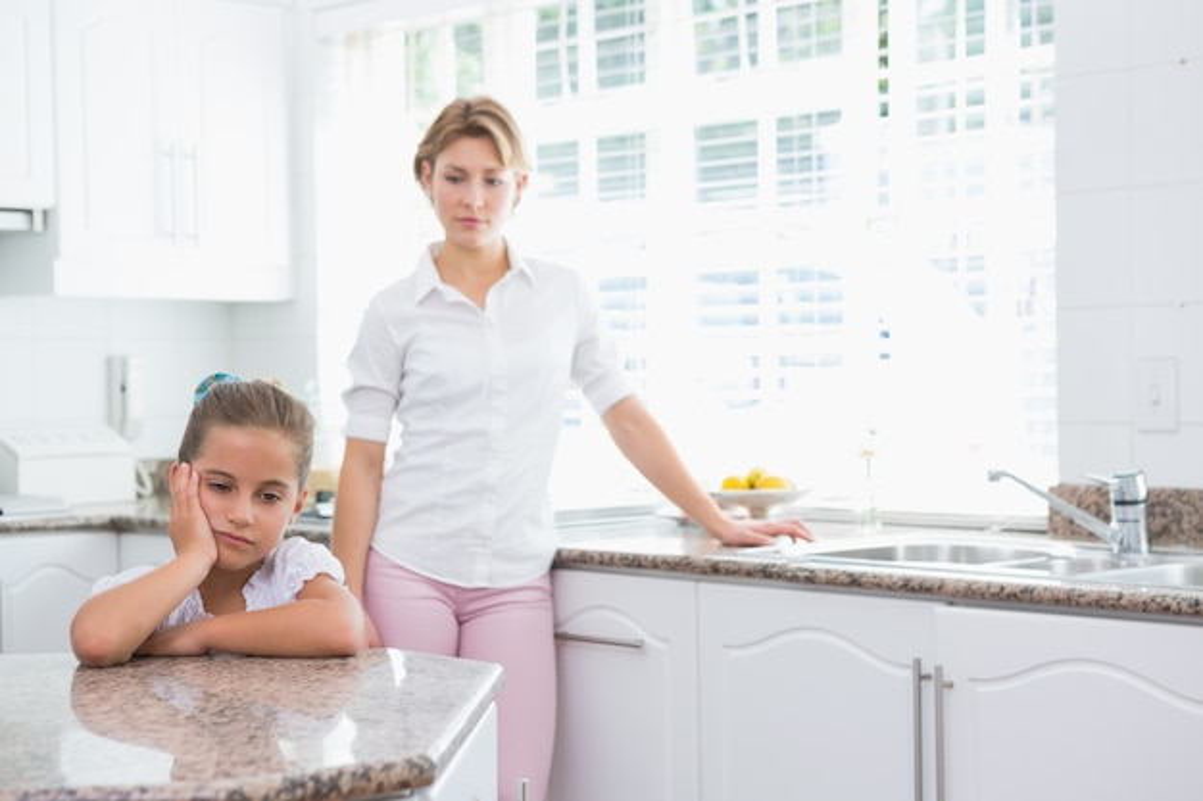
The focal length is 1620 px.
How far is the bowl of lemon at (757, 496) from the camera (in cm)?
314.6
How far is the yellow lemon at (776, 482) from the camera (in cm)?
316.6
